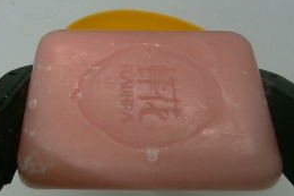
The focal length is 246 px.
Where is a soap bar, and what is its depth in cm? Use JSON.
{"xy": [150, 109], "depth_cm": 7.1}
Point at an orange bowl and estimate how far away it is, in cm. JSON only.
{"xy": [134, 20], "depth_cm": 16.9}
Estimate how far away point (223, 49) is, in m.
0.083
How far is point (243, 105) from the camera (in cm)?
7.3
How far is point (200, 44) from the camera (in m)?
0.083
